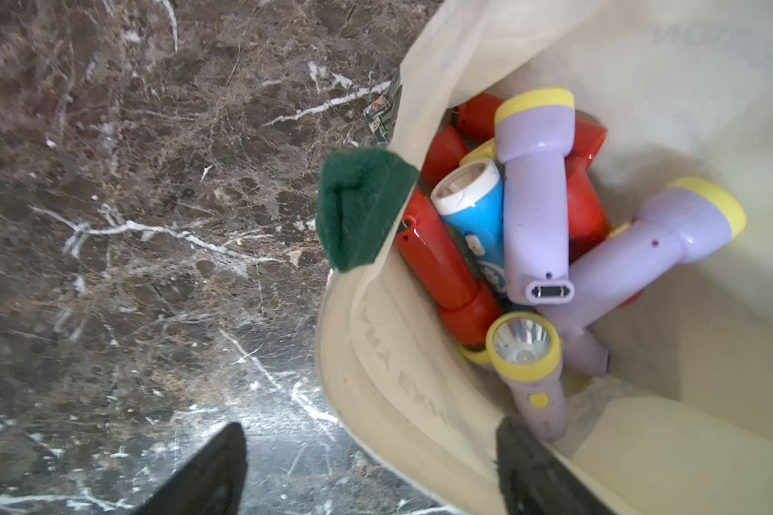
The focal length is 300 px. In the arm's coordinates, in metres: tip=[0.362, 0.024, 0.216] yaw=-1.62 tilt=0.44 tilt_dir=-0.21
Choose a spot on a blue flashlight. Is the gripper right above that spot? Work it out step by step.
Blue flashlight: pixel (466, 195)
Where the gripper would land: (356, 314)
Offset right in the image: about 0.070 m
Offset up in the image: about 0.092 m
Image right, in the arm's axes = (cos(yaw), sin(yaw)) = (cos(-1.62), sin(-1.62)) = (-0.049, -0.999)
Image up, in the arm's axes = (-sin(yaw), cos(yaw)) = (0.999, -0.049)
Move = offset right * image right + offset up * image up = 0.070 * (-0.049, -0.999) + 0.092 * (0.999, -0.049) = (0.088, -0.074) m
Target = tip + move = (0.362, 0.024) + (0.088, -0.074) = (0.450, -0.050) m
Length of the move = sqrt(0.088^2 + (-0.074)^2) = 0.115 m
Lined up (within 0.02 m)? 0.115 >= 0.02, so no
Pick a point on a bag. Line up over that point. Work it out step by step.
Bag: pixel (680, 444)
Where the gripper would land: (356, 314)
Offset right in the image: about 0.206 m
Offset up in the image: about -0.058 m
Image right, in the arm's axes = (cos(yaw), sin(yaw)) = (cos(-1.62), sin(-1.62)) = (-0.049, -0.999)
Image up, in the arm's axes = (-sin(yaw), cos(yaw)) = (0.999, -0.049)
Move = offset right * image right + offset up * image up = 0.206 * (-0.049, -0.999) + (-0.058) * (0.999, -0.049) = (-0.068, -0.203) m
Target = tip + move = (0.362, 0.024) + (-0.068, -0.203) = (0.294, -0.179) m
Length of the move = sqrt((-0.068)^2 + (-0.203)^2) = 0.214 m
Lined up to begin with (within 0.02 m)? 0.214 >= 0.02, so no
